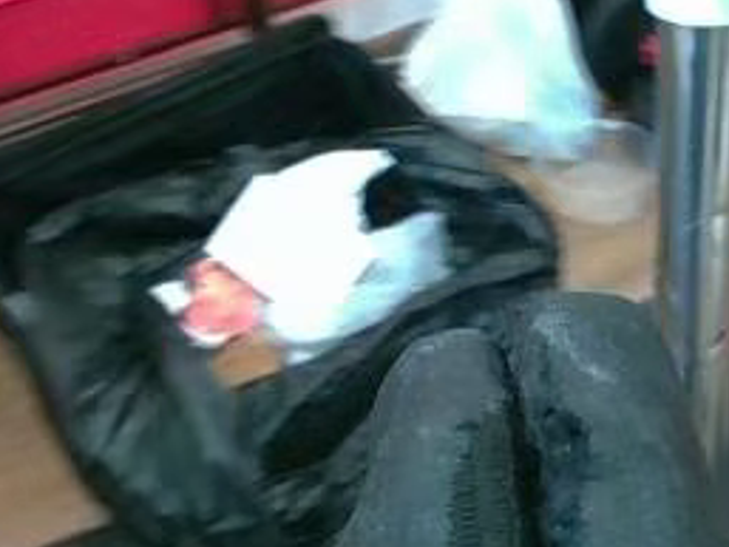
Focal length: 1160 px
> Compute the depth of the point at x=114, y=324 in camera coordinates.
Approx. 39.6 in.
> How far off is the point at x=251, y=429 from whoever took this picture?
Approx. 36.8 in.
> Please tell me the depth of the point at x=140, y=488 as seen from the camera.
Approx. 35.1 in.
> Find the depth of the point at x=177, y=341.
Approx. 37.7 in.
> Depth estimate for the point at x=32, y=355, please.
Approx. 37.4 in.
